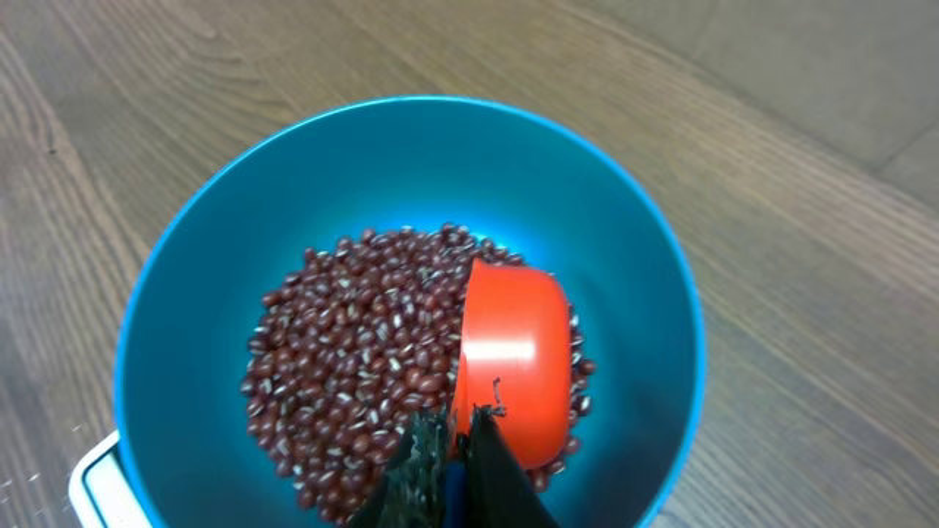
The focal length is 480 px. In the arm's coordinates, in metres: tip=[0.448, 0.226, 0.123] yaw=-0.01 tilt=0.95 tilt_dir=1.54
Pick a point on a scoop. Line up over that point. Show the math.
Scoop: at (514, 376)
Where the gripper would land: (453, 488)
Error right in the image ≈ 0.014 m
Error up in the image ≈ 0.019 m
Image right, in the arm's axes = (cos(yaw), sin(yaw)) = (cos(-0.01), sin(-0.01)) = (1.000, -0.010)
Image up, in the arm's axes = (-sin(yaw), cos(yaw)) = (0.010, 1.000)
Move = error right * image right + error up * image up = 0.014 * (1.000, -0.010) + 0.019 * (0.010, 1.000) = (0.014, 0.019) m
Target = tip + move = (0.448, 0.226) + (0.014, 0.019) = (0.462, 0.245) m
Distance to move = sqrt(0.014^2 + 0.019^2) = 0.024 m
Lined up already (within 0.02 m)? 0.024 >= 0.02, so no
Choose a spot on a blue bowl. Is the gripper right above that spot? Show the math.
Blue bowl: at (421, 162)
Where the gripper would land: (453, 488)
Error right in the image ≈ -0.017 m
Error up in the image ≈ 0.118 m
Image right, in the arm's axes = (cos(yaw), sin(yaw)) = (cos(-0.01), sin(-0.01)) = (1.000, -0.010)
Image up, in the arm's axes = (-sin(yaw), cos(yaw)) = (0.010, 1.000)
Move = error right * image right + error up * image up = -0.017 * (1.000, -0.010) + 0.118 * (0.010, 1.000) = (-0.016, 0.118) m
Target = tip + move = (0.448, 0.226) + (-0.016, 0.118) = (0.432, 0.344) m
Distance to move = sqrt((-0.016)^2 + 0.118^2) = 0.119 m
Lined up (within 0.02 m)? 0.119 >= 0.02, so no
